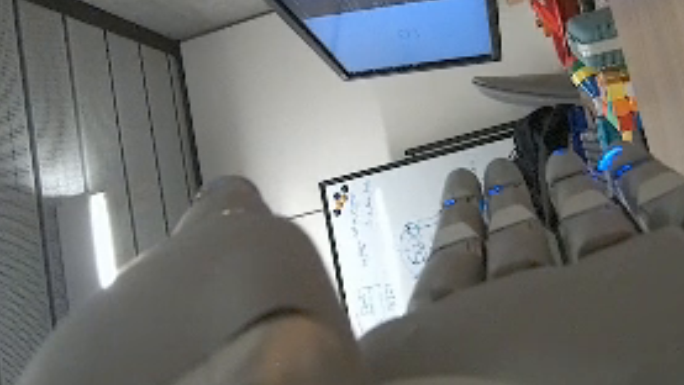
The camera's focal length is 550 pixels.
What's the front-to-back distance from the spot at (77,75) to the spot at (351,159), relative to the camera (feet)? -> 1.4
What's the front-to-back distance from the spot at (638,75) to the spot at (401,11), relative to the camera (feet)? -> 1.5
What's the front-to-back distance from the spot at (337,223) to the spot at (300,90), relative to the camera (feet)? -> 1.3
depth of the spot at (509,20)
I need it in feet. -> 7.1
